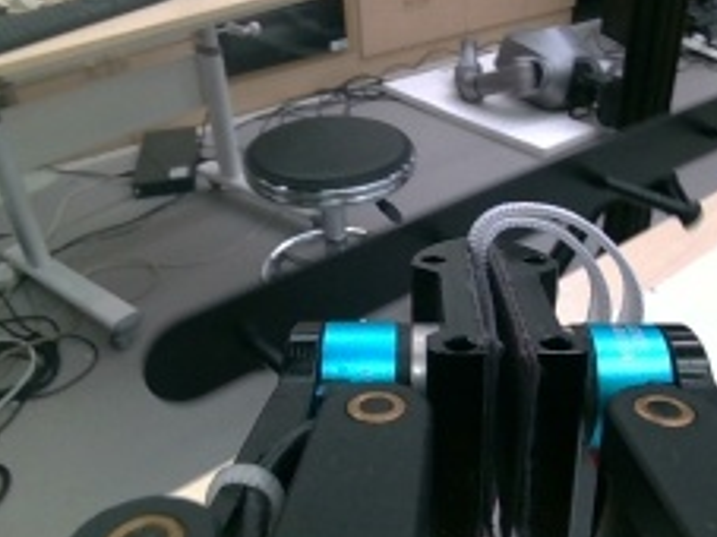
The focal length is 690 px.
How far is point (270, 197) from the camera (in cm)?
122.8
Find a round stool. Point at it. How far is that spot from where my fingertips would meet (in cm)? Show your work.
Where the fingertips would meet: pixel (469, 314), depth: about 11.4 cm
Round stool: pixel (330, 162), depth: about 124.2 cm
Ahead = object depth - fingertip depth = 124.2 - 11.4 = 112.8 cm
Right of the fingertips: about -15.6 cm
Down from the fingertips: about -20.0 cm
Straight-line distance = sqrt(ahead^2 + right^2 + down^2) = sqrt(112.8^2 + (-15.6)^2 + (-20.0)^2) = 115.6 cm
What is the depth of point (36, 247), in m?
1.634
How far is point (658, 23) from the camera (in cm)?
130.2
